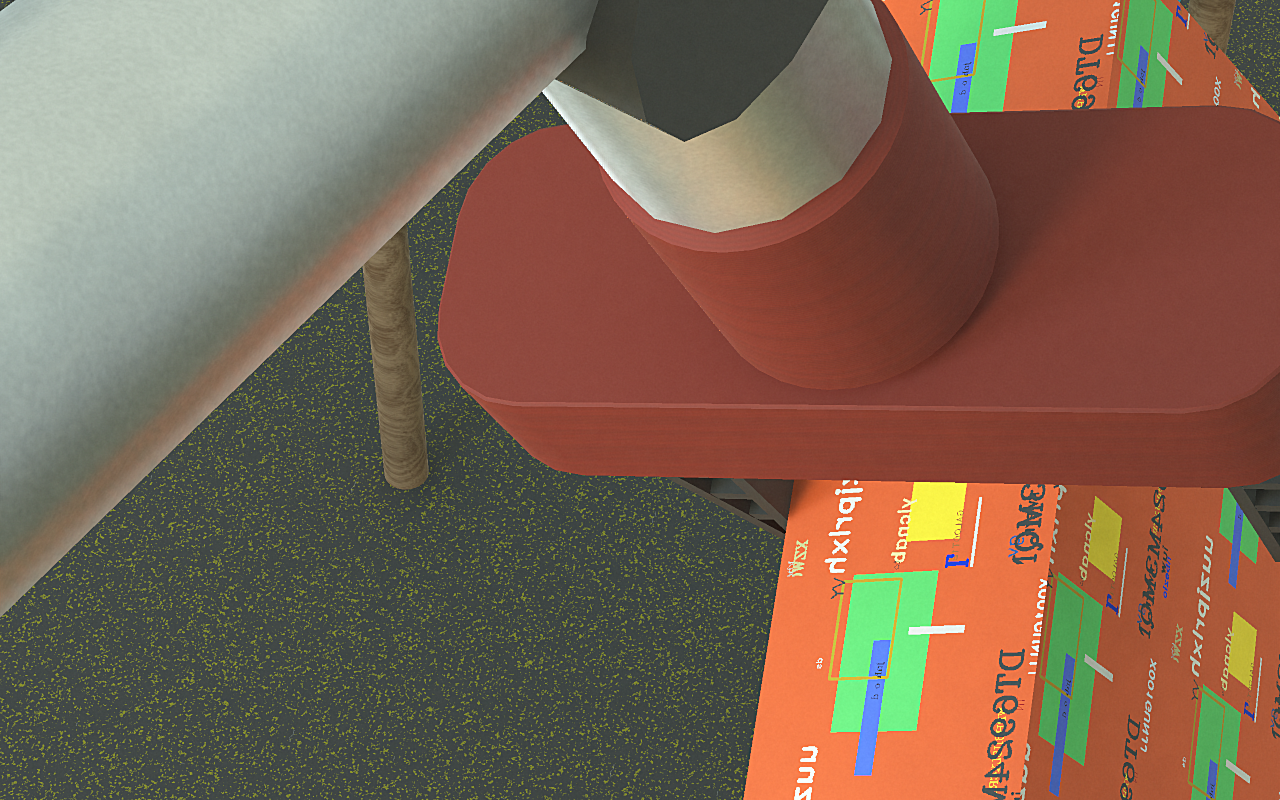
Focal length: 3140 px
### I'd like the distance from the camera to the spot at <1060, 447>.
493 mm or so.

### I'd like the distance from the camera to the spot at <1095, 362>.
481 mm or so.

### I'd like the distance from the camera to the spot at <1092, 754>.
576 mm or so.

### I'd like the distance from the camera to the spot at <332, 306>.
2080 mm or so.

### I'd like the distance from the camera to the spot at <268, 374>.
2041 mm or so.

### I'd like the distance from the camera to the spot at <130, 234>.
297 mm or so.

### Are the camera and the spot at <660, 9> separated by more than 200 mm?
yes

### Straight-line distance, the spot at <268, 374> to the spot at <660, 9>?
I get 1688 mm.

